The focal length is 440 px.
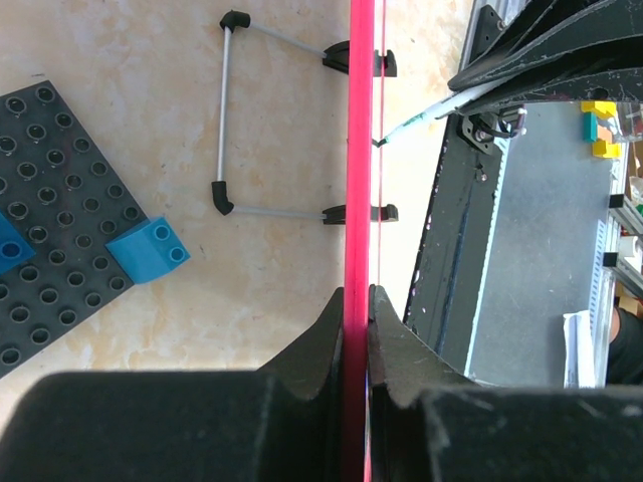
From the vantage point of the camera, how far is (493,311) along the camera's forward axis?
0.559 meters

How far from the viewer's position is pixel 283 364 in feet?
0.273

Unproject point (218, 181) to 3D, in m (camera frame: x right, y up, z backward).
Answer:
(-0.076, 0.045, -0.333)

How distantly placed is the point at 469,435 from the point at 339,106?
0.408m

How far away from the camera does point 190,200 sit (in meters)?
0.324

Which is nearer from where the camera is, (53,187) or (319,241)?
(53,187)

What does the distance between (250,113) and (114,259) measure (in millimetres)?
154

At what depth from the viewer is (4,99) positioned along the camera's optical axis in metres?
0.252

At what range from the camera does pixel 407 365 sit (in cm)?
8.0

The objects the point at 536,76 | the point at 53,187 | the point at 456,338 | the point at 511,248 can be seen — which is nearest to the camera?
the point at 536,76

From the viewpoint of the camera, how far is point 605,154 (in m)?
0.769

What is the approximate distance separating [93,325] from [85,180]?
0.298 feet

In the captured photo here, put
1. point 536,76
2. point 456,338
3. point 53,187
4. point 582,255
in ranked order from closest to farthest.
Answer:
point 536,76
point 53,187
point 456,338
point 582,255

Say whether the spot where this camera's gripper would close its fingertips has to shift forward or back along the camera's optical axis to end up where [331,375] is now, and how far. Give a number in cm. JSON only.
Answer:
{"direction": "back", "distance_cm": 7.0}

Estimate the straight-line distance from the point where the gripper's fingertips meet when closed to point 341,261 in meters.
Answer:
0.261

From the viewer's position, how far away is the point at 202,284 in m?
0.328

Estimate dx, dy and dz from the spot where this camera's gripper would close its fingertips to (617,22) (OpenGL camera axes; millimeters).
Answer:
(120, 118, -34)

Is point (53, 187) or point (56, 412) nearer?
point (56, 412)

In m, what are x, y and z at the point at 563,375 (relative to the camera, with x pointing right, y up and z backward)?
(0.399, -0.222, -0.682)

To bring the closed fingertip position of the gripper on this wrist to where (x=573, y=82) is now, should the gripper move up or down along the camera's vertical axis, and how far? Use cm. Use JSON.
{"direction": "up", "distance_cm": 10.1}

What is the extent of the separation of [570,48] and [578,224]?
2.052 feet

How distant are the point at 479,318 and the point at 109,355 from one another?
42.1 centimetres

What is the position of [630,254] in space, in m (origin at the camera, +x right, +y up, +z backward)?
(0.652, -0.029, -0.858)

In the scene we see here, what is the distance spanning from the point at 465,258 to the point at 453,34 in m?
0.280

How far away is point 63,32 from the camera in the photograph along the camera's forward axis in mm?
279

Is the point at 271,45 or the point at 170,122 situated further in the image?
the point at 271,45

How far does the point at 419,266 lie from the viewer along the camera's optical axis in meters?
0.476
